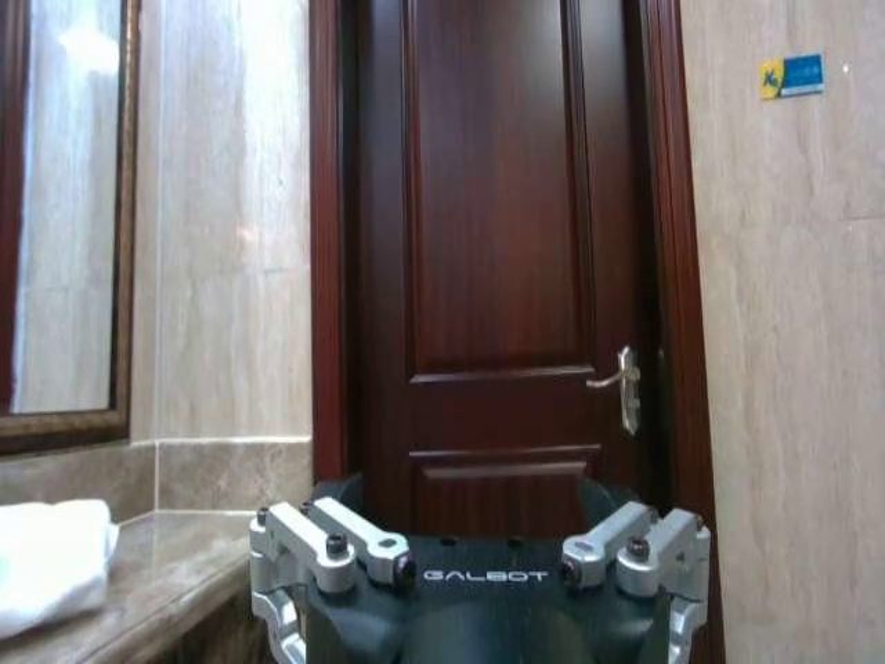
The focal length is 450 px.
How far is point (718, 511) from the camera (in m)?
0.889
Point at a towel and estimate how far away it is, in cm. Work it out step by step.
Position in the image: (50, 565)
Endpoints: (59, 502), (59, 621)
Size in pixels = 621 - 502 = 119 px
True size ≈ 14.1 cm
Depth = focal length · true size / size in pixels = 450 · 14.1 / 119 = 53.3 cm
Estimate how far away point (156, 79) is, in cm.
110.1
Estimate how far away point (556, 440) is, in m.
1.026
